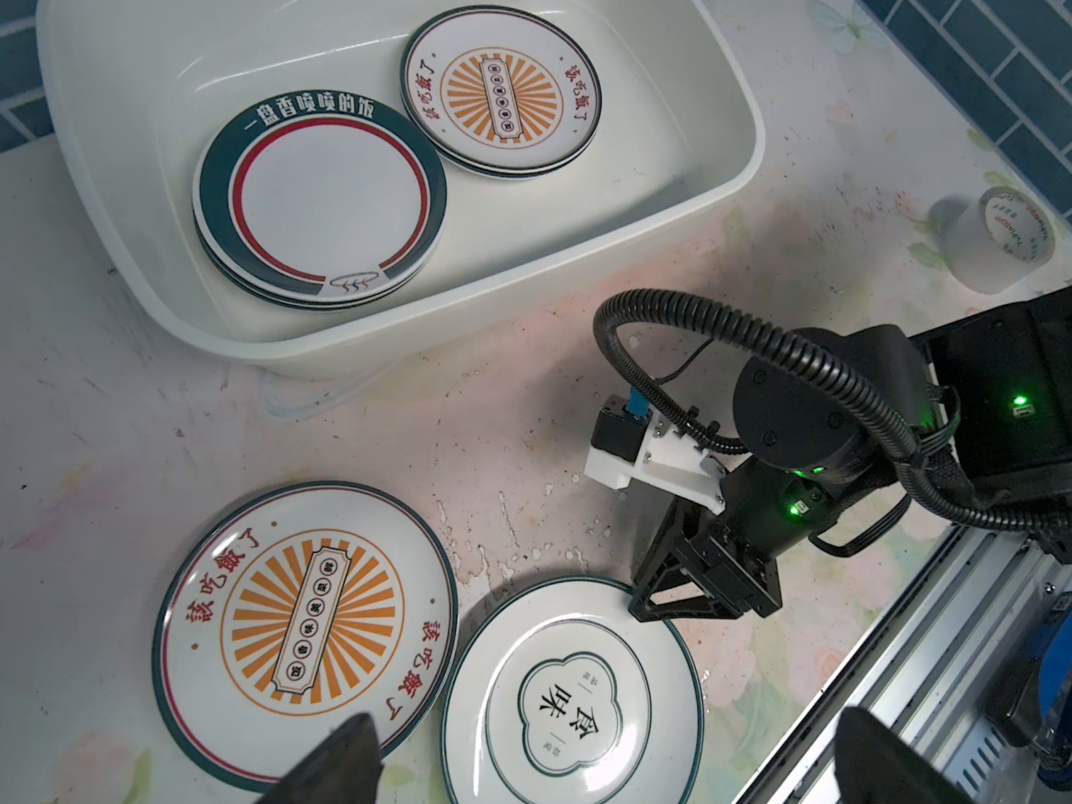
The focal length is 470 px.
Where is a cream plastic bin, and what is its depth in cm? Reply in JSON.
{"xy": [157, 63], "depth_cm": 36.8}
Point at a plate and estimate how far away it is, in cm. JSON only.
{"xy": [308, 615], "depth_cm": 32.2}
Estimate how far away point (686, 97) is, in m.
0.45
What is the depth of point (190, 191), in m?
0.37
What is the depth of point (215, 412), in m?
0.35
